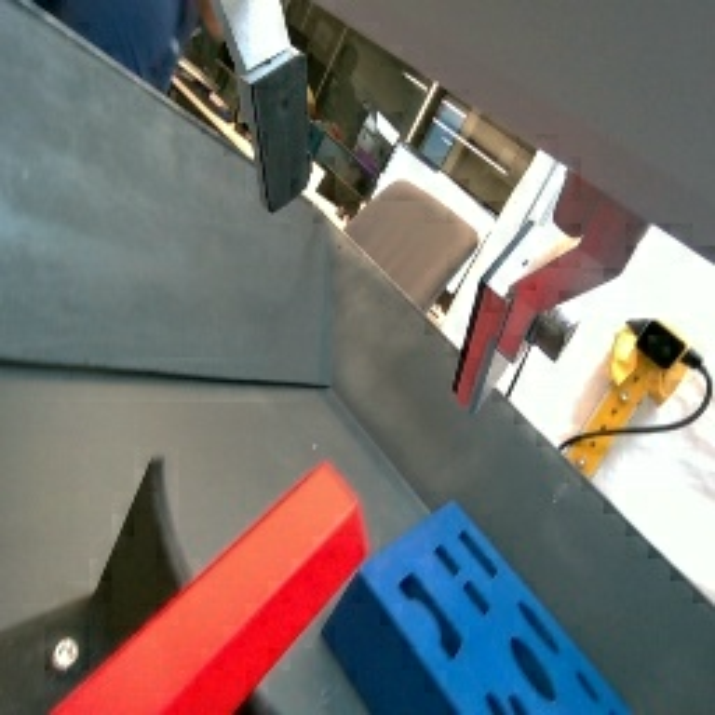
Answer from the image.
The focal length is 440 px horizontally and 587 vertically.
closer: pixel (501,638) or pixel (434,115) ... Pixel (501,638)
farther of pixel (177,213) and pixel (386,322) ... Pixel (386,322)
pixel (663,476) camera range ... 53.2 centimeters
